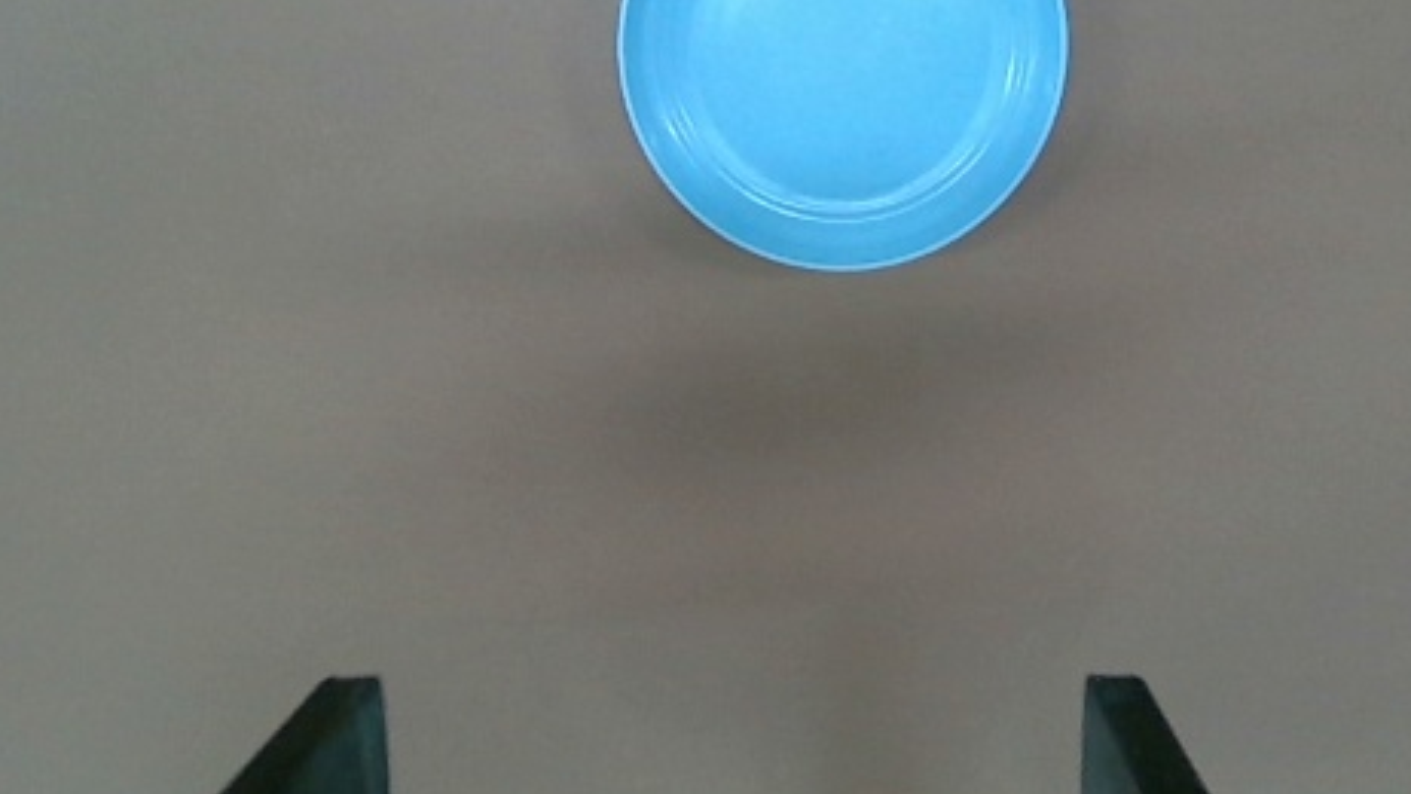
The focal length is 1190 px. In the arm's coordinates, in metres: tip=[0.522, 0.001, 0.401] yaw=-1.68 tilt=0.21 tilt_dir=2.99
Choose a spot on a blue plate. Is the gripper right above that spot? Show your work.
Blue plate: at (841, 13)
Going straight down, the gripper lands at: (796, 135)
Error right in the picture ≈ 0.021 m
Error up in the picture ≈ 0.055 m
Picture right, in the arm's axes = (cos(yaw), sin(yaw)) = (cos(-1.68), sin(-1.68)) = (-0.109, -0.994)
Picture up, in the arm's axes = (-sin(yaw), cos(yaw)) = (0.994, -0.109)
Move = error right * picture right + error up * picture up = 0.021 * (-0.109, -0.994) + 0.055 * (0.994, -0.109) = (0.052, -0.027) m
New position = tip + move = (0.522, 0.001) + (0.052, -0.027) = (0.574, -0.026) m
Distance to move = sqrt(0.052^2 + (-0.027)^2) = 0.059 m
Lined up (within 0.02 m)? 0.059 >= 0.02, so no
